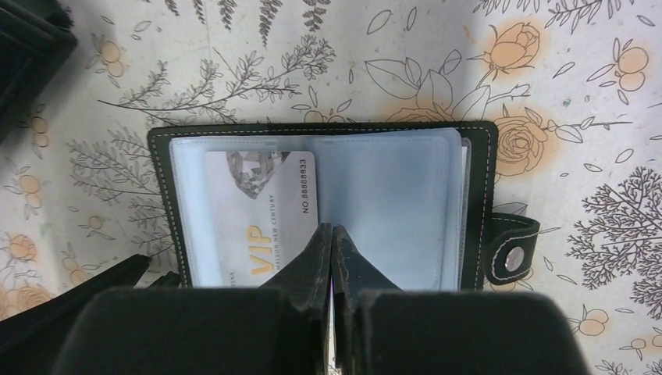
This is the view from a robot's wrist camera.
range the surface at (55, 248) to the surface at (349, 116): 19.3 centimeters
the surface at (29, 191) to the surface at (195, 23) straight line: 14.1 centimeters
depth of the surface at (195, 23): 15.2 centimeters
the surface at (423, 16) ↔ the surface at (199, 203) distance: 13.2 centimeters
